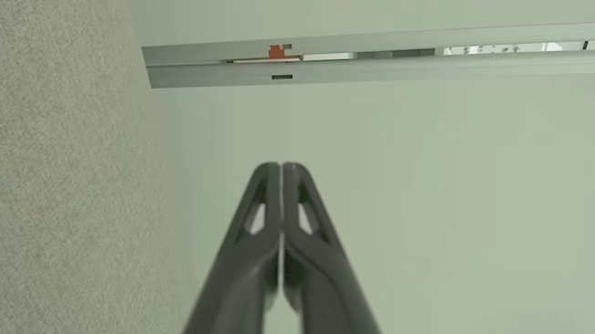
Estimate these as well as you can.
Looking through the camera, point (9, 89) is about 21 cm away.
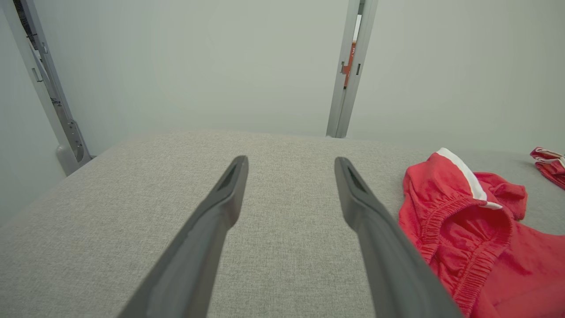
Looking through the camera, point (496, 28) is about 62 cm away.
